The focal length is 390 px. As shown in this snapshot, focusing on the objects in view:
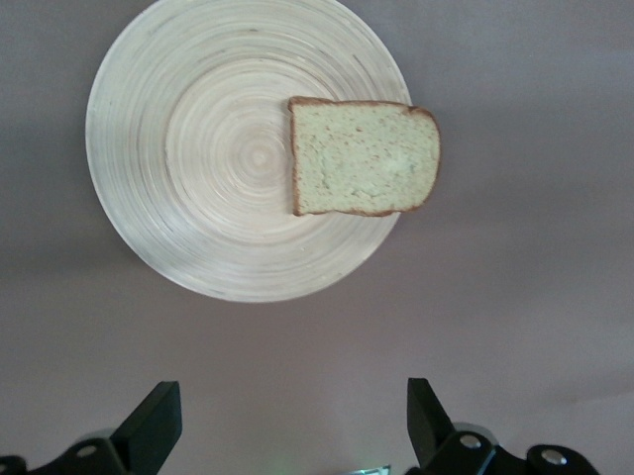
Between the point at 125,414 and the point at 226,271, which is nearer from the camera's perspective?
the point at 226,271

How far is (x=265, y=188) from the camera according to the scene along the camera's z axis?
0.40 metres

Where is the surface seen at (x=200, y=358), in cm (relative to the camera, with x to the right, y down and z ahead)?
(-14.8, 14.5, 47.2)

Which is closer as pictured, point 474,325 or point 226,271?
point 226,271

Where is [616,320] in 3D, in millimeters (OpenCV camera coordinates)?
(474, 125, 607)

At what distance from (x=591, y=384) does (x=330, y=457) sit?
46.9 centimetres

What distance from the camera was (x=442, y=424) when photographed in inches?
4.51

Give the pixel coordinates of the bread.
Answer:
(366, 157)

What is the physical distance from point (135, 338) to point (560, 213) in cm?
55.6

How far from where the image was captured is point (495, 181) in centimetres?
46.4

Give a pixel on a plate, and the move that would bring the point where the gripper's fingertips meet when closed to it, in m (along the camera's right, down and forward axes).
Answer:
[223, 188], offset (-0.089, -0.117, 0.230)

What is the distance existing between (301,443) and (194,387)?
19.2cm

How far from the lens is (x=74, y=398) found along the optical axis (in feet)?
1.49

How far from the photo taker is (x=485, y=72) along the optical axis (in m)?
0.41

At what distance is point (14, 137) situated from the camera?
13.53 inches

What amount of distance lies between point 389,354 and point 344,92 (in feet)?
1.15

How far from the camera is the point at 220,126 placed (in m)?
0.37

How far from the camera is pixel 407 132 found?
35.8 cm
